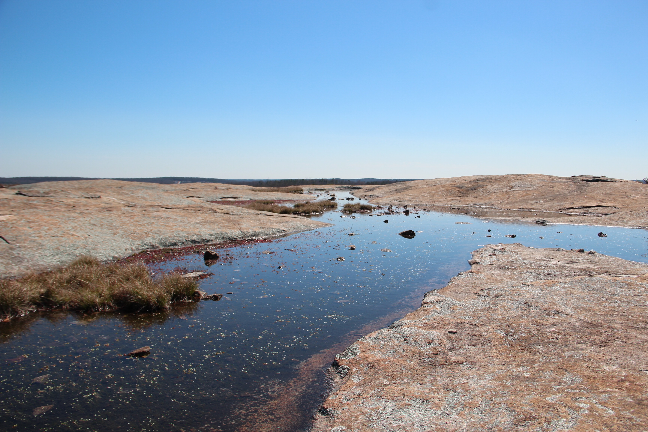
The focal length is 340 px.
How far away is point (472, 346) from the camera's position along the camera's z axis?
20.9 ft

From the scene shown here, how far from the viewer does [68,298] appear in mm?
9250

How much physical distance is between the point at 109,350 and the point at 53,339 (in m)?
1.53

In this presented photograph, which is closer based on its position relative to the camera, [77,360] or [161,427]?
[161,427]

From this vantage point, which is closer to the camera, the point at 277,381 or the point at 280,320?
the point at 277,381

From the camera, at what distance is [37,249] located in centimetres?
1188

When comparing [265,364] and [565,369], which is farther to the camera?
[265,364]

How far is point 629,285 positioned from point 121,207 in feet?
75.0

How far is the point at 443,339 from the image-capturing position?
668 cm

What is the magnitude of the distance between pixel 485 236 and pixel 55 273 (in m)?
22.4

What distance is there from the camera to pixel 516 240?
20500 millimetres

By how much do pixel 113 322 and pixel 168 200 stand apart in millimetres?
20518

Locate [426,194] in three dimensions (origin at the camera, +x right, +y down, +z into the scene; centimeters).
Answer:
(1738, -367, 5734)

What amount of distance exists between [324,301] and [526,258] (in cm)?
931

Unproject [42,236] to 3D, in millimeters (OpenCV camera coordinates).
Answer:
(-10577, 778, 12703)

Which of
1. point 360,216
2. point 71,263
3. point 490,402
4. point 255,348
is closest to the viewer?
point 490,402

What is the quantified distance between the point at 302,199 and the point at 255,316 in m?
50.0

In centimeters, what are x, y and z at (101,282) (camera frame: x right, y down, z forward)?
(-652, 194, 992)

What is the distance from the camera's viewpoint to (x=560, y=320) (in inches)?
272

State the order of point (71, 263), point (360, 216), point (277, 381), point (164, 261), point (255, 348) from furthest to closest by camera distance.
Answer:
point (360, 216), point (164, 261), point (71, 263), point (255, 348), point (277, 381)

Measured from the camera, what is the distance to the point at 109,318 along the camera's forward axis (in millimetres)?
8812

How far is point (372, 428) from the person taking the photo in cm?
426

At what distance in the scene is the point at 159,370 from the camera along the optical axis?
21.2 ft
